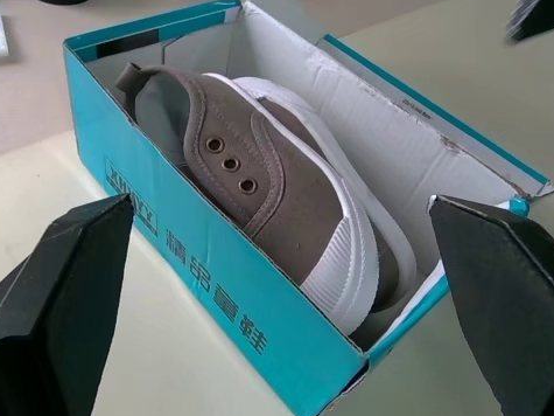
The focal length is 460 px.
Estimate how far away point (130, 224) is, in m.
0.102
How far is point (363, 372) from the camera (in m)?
0.148
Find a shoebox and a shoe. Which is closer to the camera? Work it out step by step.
Shoebox: at (412, 151), depth ≈ 23.3 cm
Shoe: at (264, 175), depth ≈ 19.7 cm
Depths: 19.7 < 23.3
Closer: shoe
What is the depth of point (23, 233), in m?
0.232
